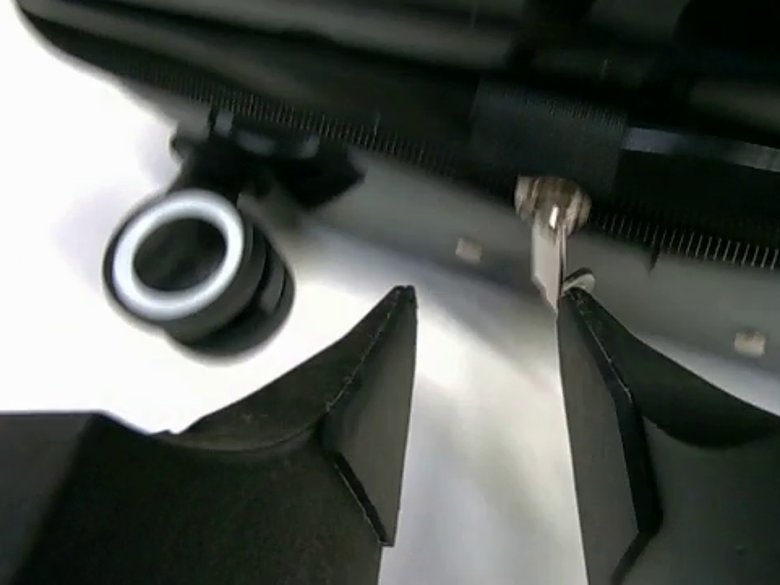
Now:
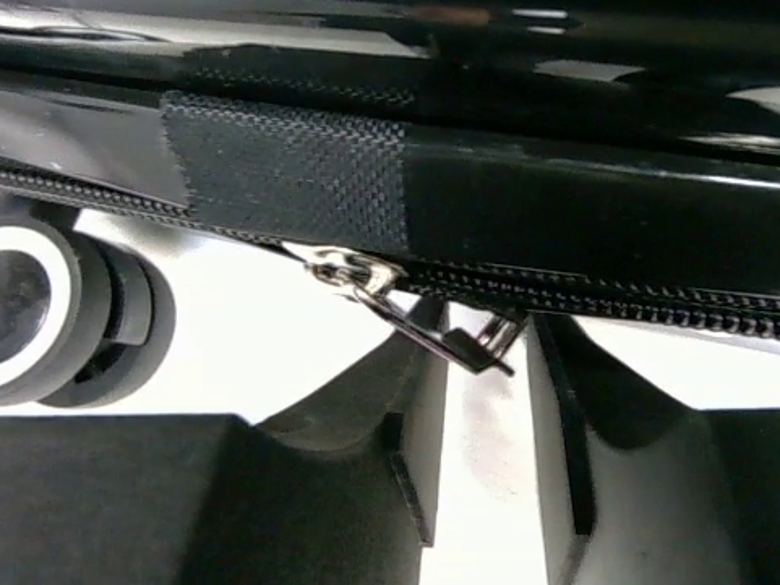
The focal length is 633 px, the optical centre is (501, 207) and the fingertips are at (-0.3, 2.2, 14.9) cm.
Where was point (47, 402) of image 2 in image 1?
[189, 339]
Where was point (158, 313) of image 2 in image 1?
[284, 294]
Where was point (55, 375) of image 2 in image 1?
[215, 313]
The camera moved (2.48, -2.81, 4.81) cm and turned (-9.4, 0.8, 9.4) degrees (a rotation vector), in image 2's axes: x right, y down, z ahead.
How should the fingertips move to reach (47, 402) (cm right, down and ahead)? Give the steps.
Match in image 1: (189, 339)
Lens distortion: small
Corrected for the turn = (189, 339) rotated by (9.4, -0.8, -9.4) degrees = (203, 283)
Shift in x = 203 - 47 = 156 px
Pixels from centre = 203 - 501 = -298 px
Depth = (focal length * move right - pixels from centre * move ahead) / shift = (633 * 2.48 - (-298) * 4.81) / 156 = (1569.84 - (-1433.38)) / 156 = 3003.22 / 156 = 19.3 cm
Right of the camera ~ -14.2 cm
Down from the camera ~ 6.1 cm
Offset = (right, down, depth) - fingertips = (-14.2, 6.1, 19.3) - (-0.3, 2.2, 14.9) = (-13.9, 3.9, 4.4) cm
Would the fingertips close on that exact spot? no
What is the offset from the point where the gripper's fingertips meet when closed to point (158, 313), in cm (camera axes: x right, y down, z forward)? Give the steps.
Match in image 1: (284, 294)
Lens distortion: small
Corrected for the turn = (284, 294) rotated by (9.4, -0.8, -9.4) degrees = (286, 225)
Shift in x = 286 - 158 = 128 px
Pixels from centre = 286 - 501 = -215 px
Depth = (focal length * move right - pixels from centre * move ahead) / shift = (633 * 2.48 - (-215) * 4.81) / 128 = (1569.84 - (-1034.15)) / 128 = 2603.99 / 128 = 20.3 cm
Right of the camera ~ -11.2 cm
Down from the camera ~ 3.5 cm
Offset = (right, down, depth) - fingertips = (-11.2, 3.5, 20.3) - (-0.3, 2.2, 14.9) = (-10.9, 1.3, 5.4) cm
Would the fingertips close on that exact spot? no
